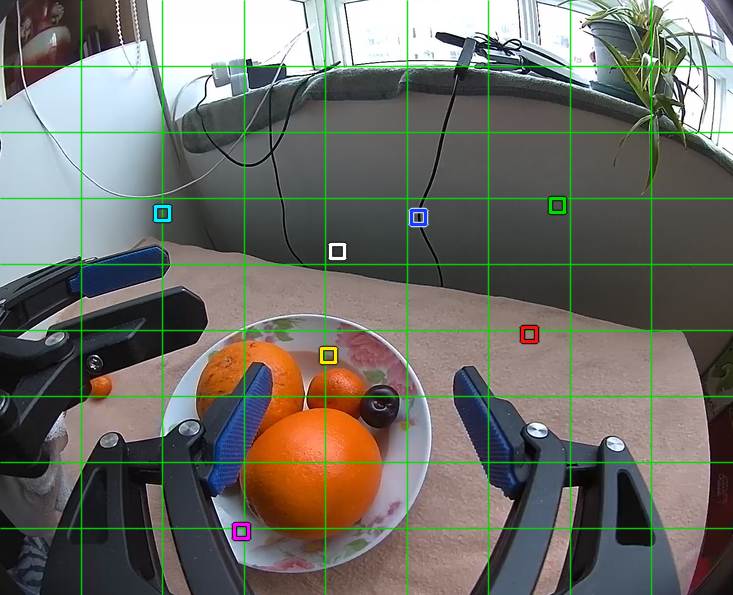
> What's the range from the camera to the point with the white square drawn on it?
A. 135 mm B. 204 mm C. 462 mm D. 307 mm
C. 462 mm
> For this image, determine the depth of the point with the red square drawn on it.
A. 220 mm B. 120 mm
A. 220 mm
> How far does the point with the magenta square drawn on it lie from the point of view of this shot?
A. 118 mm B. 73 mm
A. 118 mm
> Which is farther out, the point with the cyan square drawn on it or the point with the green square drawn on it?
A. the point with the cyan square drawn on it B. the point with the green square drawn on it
A. the point with the cyan square drawn on it
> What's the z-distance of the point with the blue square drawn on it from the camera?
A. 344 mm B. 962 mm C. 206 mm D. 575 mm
A. 344 mm
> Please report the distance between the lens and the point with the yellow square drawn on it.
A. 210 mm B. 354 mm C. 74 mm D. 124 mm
A. 210 mm
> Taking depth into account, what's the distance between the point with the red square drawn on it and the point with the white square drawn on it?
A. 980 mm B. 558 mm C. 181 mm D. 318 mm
D. 318 mm
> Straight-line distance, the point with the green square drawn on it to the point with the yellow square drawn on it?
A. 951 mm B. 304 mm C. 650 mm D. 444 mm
B. 304 mm
